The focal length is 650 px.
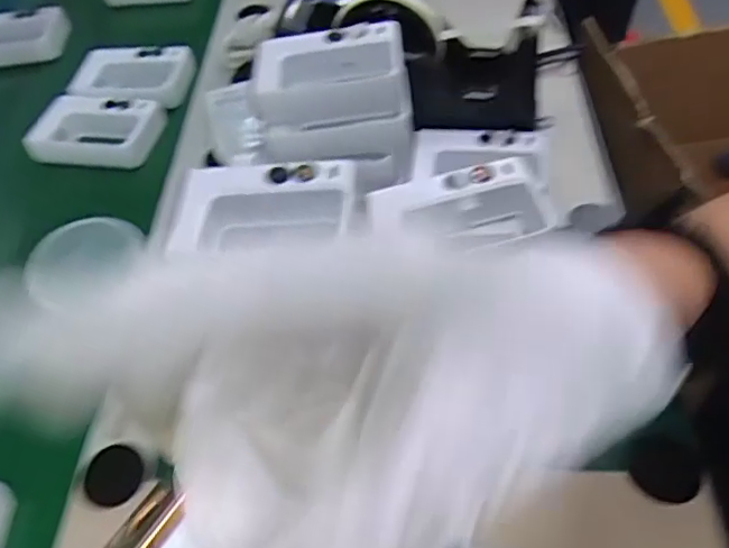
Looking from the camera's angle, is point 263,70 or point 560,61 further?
point 560,61

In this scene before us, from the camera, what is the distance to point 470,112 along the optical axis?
49.3 centimetres

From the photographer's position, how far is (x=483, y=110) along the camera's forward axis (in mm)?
495

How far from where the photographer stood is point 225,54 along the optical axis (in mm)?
610

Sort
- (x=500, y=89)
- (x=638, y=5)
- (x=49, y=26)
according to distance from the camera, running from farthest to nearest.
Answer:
(x=638, y=5)
(x=49, y=26)
(x=500, y=89)

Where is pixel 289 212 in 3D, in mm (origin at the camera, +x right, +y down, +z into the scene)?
(-41, -34, 361)

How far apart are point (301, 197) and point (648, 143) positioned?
1.291 ft

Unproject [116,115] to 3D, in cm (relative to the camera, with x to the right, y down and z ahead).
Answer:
(-21.2, -13.5, 55.8)

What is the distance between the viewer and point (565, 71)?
22.42 inches

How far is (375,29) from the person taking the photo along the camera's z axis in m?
0.44

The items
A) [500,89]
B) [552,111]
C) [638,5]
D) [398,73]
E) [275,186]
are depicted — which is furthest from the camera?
[638,5]

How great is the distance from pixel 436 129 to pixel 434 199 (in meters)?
0.14

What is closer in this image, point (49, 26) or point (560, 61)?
point (560, 61)

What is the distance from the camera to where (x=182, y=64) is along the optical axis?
0.61 meters

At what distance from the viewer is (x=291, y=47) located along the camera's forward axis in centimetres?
44.0

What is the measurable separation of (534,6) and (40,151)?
0.41m

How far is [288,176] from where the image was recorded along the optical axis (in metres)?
0.35

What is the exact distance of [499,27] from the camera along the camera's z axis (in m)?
0.86

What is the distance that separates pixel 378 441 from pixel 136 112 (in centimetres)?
51.1

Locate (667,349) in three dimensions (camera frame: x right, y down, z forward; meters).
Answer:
(0.077, 0.019, 0.166)

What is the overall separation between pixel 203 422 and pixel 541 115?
1.576ft

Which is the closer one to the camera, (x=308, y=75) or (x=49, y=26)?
(x=308, y=75)
